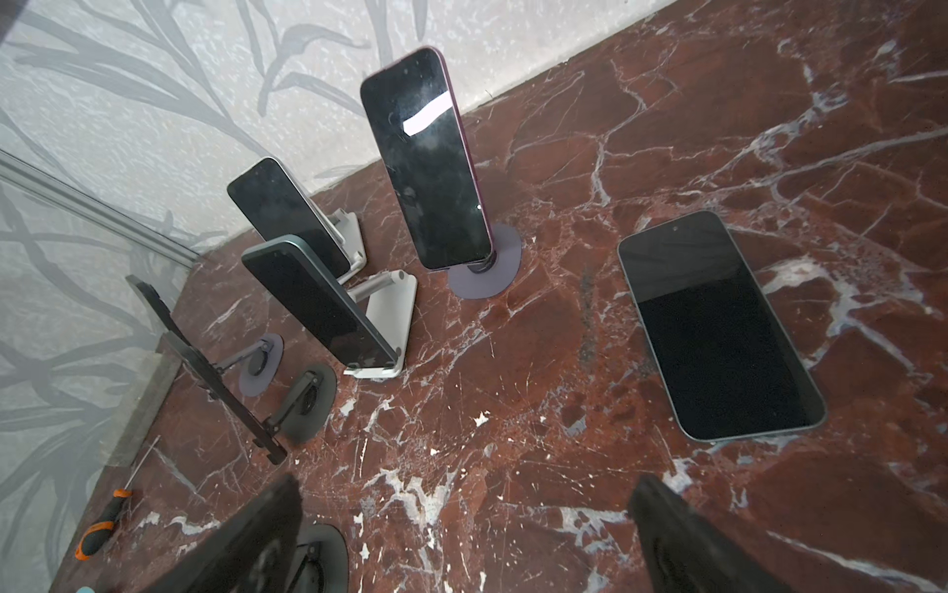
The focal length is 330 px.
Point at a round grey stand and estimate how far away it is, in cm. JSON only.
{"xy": [472, 285], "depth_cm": 34.1}
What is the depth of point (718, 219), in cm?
24.4
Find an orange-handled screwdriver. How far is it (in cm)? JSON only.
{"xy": [100, 529], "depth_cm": 46.0}
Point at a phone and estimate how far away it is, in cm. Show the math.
Pixel: (738, 384)
Endpoints: (680, 218), (759, 435)
Size in the image = √((759 - 680)² + (435 - 218)²) = 231 px
True size ≈ 14.5 cm
Depth = focal length × true size / size in the image = 330 × 14.5 / 231 = 20.7 cm
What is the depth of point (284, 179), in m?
0.374
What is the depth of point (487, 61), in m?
0.462
